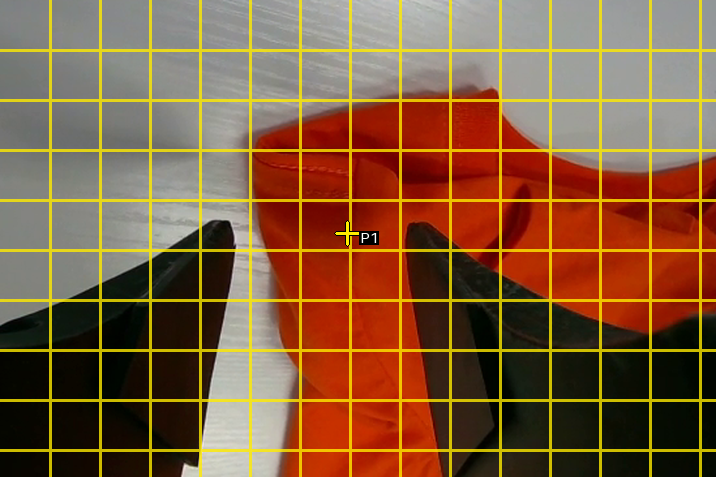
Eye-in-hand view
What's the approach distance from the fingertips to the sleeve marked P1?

around 0.9 cm

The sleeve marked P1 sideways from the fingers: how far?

right: 0.9 cm

